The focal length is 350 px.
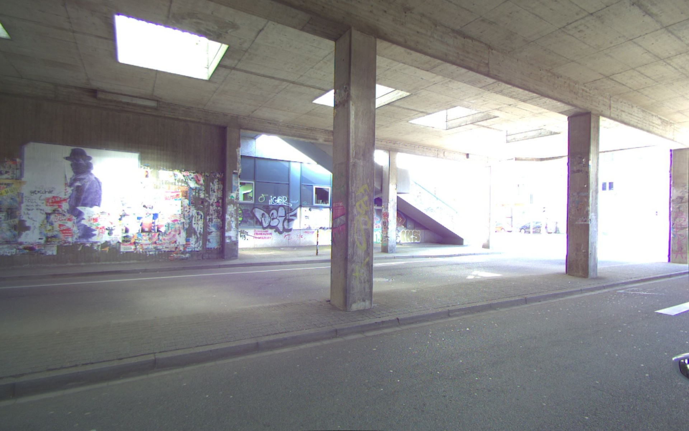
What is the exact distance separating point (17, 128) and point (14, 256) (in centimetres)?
334

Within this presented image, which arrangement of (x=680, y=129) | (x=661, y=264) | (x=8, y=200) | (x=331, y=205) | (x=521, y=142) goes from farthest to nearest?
(x=521, y=142)
(x=680, y=129)
(x=661, y=264)
(x=8, y=200)
(x=331, y=205)

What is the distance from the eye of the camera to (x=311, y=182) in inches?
707

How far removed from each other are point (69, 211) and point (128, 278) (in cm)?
366

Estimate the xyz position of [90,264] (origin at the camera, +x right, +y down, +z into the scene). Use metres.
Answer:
(-7.22, 1.26, 9.93)

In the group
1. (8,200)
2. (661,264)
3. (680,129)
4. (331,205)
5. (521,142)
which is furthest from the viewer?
(521,142)

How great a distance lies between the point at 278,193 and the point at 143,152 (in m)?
6.79

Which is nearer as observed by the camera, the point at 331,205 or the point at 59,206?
the point at 331,205

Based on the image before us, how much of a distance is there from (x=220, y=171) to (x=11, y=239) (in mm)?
5803

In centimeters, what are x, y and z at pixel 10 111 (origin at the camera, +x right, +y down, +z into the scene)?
(-900, -274, 945)

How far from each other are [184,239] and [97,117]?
4.26 meters

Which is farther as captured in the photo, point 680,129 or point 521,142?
point 521,142

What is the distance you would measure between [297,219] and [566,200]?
11.7 meters

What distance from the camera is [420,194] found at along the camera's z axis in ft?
63.5

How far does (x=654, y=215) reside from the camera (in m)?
37.3

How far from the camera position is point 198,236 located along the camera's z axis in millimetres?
11956

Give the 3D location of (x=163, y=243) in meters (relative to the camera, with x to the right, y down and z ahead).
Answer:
(-5.93, 0.79, 11.41)

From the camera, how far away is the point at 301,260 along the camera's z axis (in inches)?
496

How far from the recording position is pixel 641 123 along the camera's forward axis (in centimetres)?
1068

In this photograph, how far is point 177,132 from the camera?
1159cm

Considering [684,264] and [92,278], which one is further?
[684,264]

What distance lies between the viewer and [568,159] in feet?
30.5

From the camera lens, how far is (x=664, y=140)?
12.1 metres
